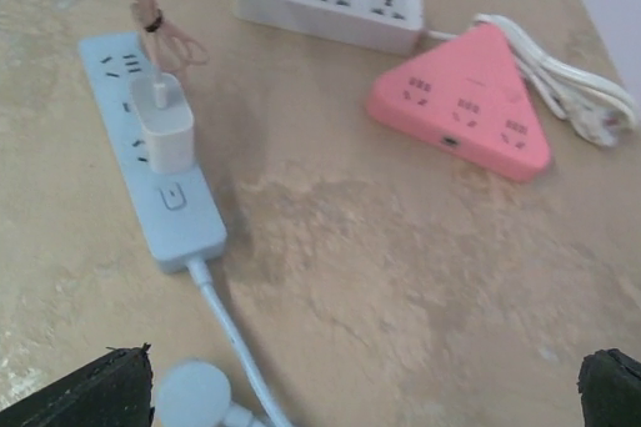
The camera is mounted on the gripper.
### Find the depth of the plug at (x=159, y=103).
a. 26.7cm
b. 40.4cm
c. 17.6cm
a

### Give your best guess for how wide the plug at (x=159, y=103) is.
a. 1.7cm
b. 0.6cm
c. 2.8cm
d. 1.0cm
c

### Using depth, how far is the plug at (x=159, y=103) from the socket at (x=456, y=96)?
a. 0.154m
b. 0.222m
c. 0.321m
b

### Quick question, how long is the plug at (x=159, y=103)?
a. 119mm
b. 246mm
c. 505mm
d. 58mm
d

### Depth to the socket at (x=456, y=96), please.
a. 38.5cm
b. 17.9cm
a

